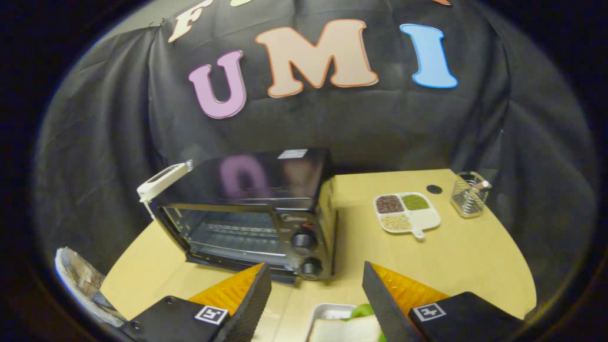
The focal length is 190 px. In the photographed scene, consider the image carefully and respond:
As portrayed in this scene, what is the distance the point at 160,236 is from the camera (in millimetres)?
462

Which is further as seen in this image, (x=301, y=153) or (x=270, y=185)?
(x=301, y=153)

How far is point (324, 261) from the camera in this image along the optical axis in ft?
0.82

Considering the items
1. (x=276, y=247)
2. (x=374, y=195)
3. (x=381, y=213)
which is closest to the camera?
(x=276, y=247)

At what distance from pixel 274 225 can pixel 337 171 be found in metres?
0.52

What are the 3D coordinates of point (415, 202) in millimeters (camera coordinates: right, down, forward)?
(284, 86, 427)

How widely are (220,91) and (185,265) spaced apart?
69.8 centimetres

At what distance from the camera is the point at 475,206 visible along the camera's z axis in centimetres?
33.3

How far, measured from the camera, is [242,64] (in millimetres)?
584

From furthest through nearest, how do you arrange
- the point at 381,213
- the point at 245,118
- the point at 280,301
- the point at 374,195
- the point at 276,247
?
1. the point at 245,118
2. the point at 374,195
3. the point at 381,213
4. the point at 276,247
5. the point at 280,301

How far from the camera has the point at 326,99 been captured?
0.60m

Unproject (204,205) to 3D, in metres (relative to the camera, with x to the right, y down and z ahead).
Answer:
(-0.146, 0.053, 0.251)

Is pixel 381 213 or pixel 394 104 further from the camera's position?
pixel 394 104

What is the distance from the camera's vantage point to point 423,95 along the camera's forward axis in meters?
0.49

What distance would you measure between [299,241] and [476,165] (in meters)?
0.77

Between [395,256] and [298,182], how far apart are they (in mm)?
252

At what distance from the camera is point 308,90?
1.952ft

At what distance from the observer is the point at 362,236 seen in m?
0.37

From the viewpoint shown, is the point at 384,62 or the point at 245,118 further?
the point at 245,118

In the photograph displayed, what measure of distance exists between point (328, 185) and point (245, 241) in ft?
0.73

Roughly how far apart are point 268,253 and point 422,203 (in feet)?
1.28

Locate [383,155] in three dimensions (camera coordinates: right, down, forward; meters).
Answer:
(0.276, -0.067, 0.636)

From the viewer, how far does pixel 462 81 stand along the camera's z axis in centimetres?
41.5
